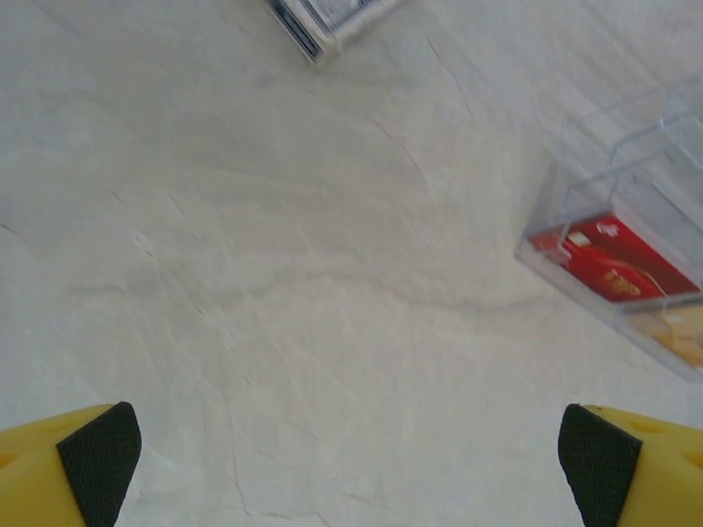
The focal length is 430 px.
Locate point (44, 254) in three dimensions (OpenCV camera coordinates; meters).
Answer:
(-0.121, -0.004, 0.172)

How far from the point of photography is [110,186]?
0.597 ft

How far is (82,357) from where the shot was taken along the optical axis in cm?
17.5

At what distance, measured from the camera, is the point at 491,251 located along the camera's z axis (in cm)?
26.0

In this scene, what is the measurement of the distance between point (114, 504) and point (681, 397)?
0.39 metres

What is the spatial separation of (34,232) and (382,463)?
0.19 metres

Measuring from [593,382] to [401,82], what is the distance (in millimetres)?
233

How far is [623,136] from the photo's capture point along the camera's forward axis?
31.2 cm

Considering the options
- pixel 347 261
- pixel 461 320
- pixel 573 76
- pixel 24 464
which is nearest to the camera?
pixel 24 464

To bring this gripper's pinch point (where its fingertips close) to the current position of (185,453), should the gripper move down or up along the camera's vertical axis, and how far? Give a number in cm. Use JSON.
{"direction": "down", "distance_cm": 4.8}

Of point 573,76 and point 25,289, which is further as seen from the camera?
point 573,76

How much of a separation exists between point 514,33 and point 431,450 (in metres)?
0.26

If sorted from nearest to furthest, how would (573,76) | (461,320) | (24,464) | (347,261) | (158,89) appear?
1. (24,464)
2. (158,89)
3. (347,261)
4. (461,320)
5. (573,76)

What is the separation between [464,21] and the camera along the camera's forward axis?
0.852 feet

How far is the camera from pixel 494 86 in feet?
0.88

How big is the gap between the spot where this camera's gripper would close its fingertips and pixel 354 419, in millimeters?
135

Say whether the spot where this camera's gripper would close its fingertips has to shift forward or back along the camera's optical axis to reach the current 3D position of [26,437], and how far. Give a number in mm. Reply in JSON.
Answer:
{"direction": "back", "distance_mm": 20}

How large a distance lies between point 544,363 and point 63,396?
0.855 ft

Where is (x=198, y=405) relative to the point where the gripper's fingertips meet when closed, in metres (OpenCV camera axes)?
(-0.066, 0.028, 0.099)

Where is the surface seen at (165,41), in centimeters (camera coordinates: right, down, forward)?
(-8.1, -10.1, 19.3)

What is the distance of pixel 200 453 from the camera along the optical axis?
191mm

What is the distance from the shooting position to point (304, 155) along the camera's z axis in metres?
0.22

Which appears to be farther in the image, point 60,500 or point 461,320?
point 461,320

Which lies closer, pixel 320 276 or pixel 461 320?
pixel 320 276

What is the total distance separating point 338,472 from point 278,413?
1.79 inches

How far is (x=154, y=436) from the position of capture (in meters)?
0.18

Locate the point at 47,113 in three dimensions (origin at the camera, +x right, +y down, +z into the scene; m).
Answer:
(-0.121, -0.062, 0.174)
